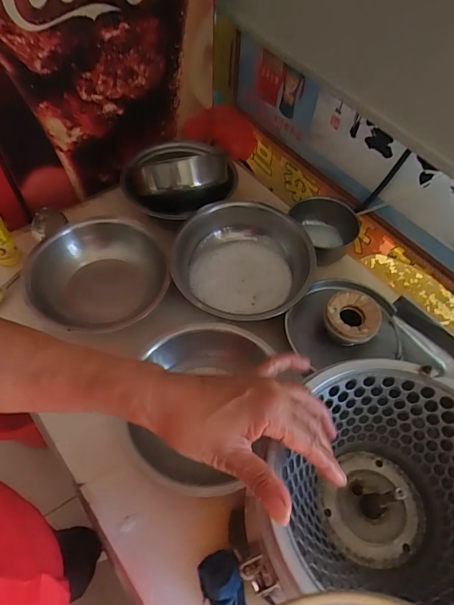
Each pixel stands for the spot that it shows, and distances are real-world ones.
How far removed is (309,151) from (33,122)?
685 millimetres

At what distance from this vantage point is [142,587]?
0.638 metres

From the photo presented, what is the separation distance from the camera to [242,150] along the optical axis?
1.248m

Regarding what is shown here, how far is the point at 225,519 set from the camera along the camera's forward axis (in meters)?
0.675

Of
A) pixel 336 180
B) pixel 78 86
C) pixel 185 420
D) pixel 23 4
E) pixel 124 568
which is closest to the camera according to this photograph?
pixel 185 420

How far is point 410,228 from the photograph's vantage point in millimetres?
947

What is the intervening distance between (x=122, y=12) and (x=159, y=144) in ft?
0.989

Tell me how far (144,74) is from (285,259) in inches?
21.87

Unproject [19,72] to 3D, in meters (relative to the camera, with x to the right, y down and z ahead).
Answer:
(-0.429, -0.476, 0.833)

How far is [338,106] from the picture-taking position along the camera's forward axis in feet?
3.057

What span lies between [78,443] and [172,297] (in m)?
0.332

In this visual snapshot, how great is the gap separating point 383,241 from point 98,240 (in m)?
0.707

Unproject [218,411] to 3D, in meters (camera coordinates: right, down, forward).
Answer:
(-0.006, 0.076, 0.280)

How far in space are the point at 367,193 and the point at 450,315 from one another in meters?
0.356

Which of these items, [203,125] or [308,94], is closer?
[308,94]

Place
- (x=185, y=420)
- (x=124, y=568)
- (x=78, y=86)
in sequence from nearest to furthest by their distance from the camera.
(x=185, y=420)
(x=124, y=568)
(x=78, y=86)

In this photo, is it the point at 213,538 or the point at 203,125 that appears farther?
the point at 203,125

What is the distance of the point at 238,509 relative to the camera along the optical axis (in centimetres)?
67.9

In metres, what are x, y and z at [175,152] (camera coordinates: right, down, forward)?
(-0.139, -0.405, 1.089)

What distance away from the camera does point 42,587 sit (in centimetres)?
43.1

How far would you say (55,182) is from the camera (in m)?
1.072

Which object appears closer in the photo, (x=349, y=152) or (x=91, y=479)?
(x=91, y=479)

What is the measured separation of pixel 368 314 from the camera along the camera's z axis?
79.8cm
